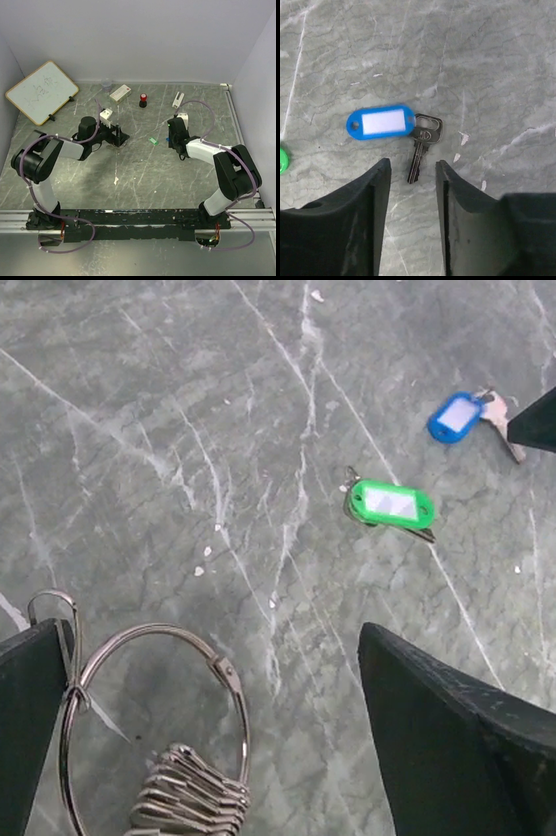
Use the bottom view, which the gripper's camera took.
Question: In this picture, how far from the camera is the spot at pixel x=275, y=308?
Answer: Around 311 millimetres.

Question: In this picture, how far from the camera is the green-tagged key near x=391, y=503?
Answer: Around 274 millimetres.

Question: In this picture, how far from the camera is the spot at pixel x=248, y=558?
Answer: Around 235 millimetres.

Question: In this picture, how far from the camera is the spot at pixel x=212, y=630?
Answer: Around 214 millimetres.

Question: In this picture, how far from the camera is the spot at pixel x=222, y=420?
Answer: Around 262 millimetres.

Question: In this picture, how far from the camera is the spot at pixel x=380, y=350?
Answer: Around 329 millimetres.

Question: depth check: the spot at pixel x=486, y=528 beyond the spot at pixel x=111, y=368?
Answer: Yes

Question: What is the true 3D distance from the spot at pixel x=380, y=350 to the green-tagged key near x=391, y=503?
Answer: I get 115 millimetres.

